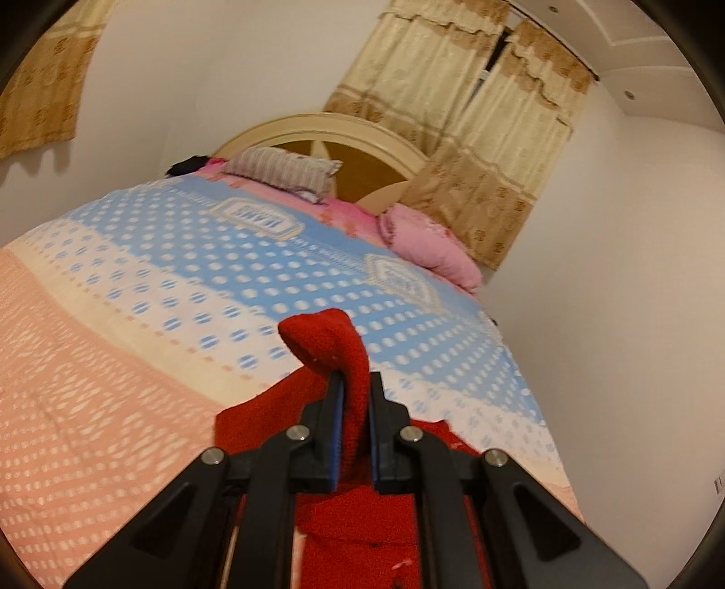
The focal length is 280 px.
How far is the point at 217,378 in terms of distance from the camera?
347 millimetres

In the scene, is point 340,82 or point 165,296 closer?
point 165,296

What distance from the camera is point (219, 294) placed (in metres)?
0.481

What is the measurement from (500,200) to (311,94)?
137.3cm

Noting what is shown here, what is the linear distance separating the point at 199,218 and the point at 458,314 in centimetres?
95.1

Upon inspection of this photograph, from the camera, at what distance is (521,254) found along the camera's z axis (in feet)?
5.675

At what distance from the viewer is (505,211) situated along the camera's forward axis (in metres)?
1.546

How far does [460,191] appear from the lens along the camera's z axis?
4.924 feet

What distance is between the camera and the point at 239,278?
557mm

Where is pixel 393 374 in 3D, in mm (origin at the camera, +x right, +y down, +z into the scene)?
(80, 129, 537)

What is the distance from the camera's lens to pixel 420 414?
47.5 centimetres

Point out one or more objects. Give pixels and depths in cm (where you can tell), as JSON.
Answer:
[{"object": "curved headboard", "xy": [326, 124], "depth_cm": 137.6}, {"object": "striped pillow", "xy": [285, 170], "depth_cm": 127.2}, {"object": "red garment", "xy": [335, 349]}, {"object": "dotted blanket", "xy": [135, 317], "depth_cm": 34.1}, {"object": "pink quilt", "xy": [434, 249], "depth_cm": 124.6}]

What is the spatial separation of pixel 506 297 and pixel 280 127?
1.987m

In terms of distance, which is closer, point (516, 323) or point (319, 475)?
point (319, 475)

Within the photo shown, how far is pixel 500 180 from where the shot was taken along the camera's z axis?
1449 mm

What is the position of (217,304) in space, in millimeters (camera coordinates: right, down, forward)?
(-245, -8, 455)

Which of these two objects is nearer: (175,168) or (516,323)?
(175,168)

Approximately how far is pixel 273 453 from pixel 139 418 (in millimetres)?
310
